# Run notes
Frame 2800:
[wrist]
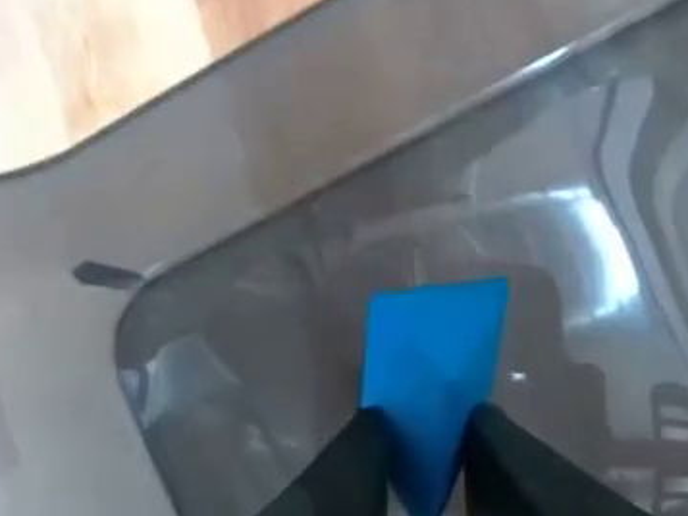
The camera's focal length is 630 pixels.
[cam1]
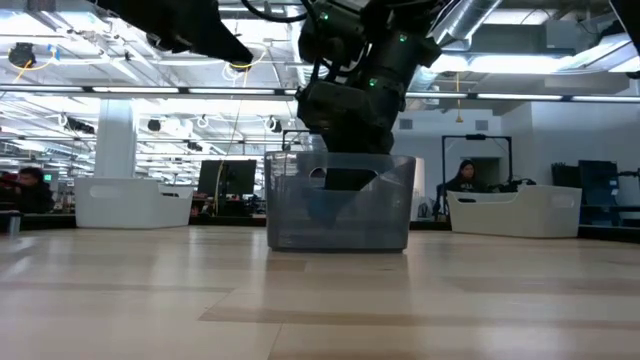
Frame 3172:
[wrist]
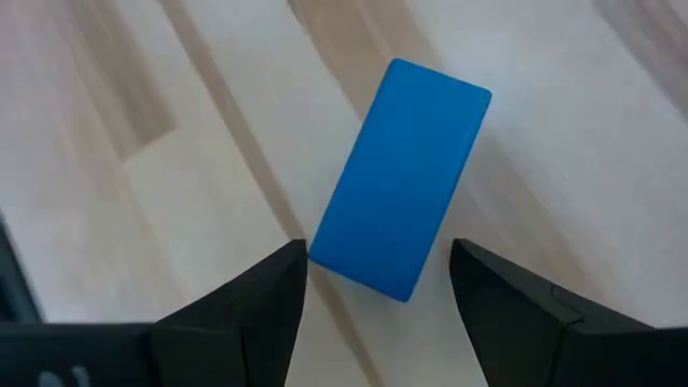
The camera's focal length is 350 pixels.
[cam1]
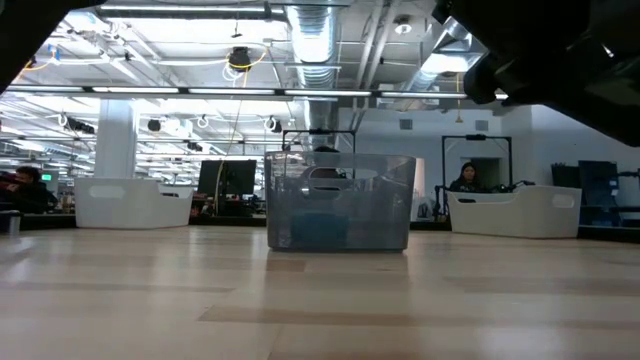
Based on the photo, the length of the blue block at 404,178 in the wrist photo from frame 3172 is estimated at 69 millimeters.
